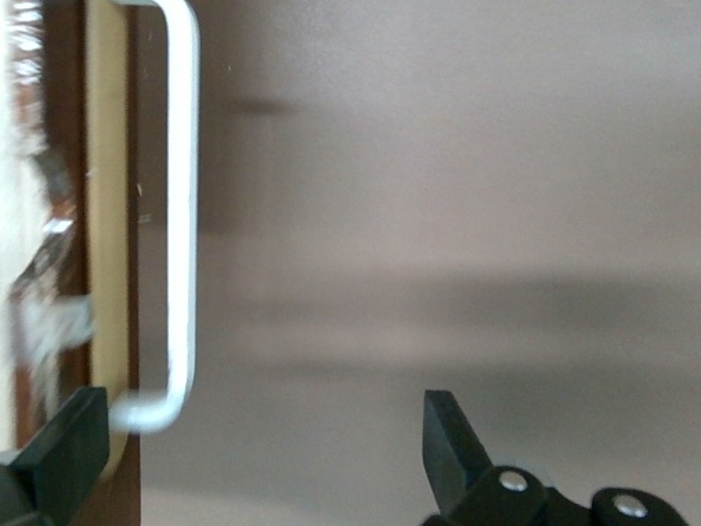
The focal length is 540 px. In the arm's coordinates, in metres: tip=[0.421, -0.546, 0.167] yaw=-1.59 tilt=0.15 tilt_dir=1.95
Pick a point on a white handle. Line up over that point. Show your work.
White handle: at (136, 414)
Going straight down, the gripper lands at: (325, 256)
Offset right in the picture ≈ -0.059 m
Offset up in the picture ≈ -0.025 m
Picture right, in the arm's axes = (cos(yaw), sin(yaw)) = (cos(-1.59), sin(-1.59)) = (-0.019, -1.000)
Picture up, in the arm's axes = (-sin(yaw), cos(yaw)) = (1.000, -0.019)
Move = offset right · picture right + offset up · picture up = -0.059 · (-0.019, -1.000) + (-0.025) · (1.000, -0.019) = (-0.024, 0.059) m
Goal = tip + move = (0.421, -0.546) + (-0.024, 0.059) = (0.397, -0.487) m
Distance to move = √((-0.024)² + 0.059²) = 0.064 m
Lined up before the move (within 0.02 m)? 0.064 ≥ 0.02, so no
